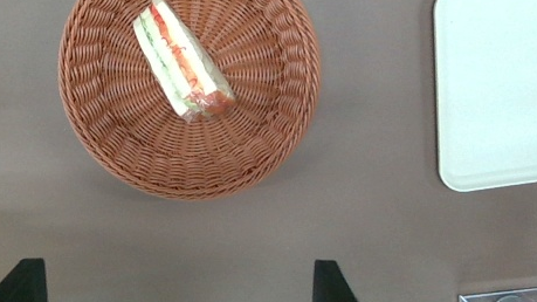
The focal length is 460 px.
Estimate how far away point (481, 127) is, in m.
0.573
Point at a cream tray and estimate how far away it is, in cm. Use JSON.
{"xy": [518, 74], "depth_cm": 55.7}
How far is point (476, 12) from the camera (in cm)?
54.1
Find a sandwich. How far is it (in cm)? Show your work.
Location: (180, 60)
Edges: (156, 76), (200, 45)
Apparent size = sqrt((200 - 156)^2 + (76 - 45)^2) = 54 px
Real size ≈ 5.5 cm
Distance = focal length * real size / apparent size = 460 * 5.5 / 54 = 46.9 cm
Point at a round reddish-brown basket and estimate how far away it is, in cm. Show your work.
Location: (91, 103)
Edges: (59, 69), (319, 69)
Apparent size = 319 - 59 = 260 px
Real size ≈ 29.0 cm
Distance = focal length * real size / apparent size = 460 * 29.0 / 260 = 51.3 cm
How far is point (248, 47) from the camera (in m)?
0.538
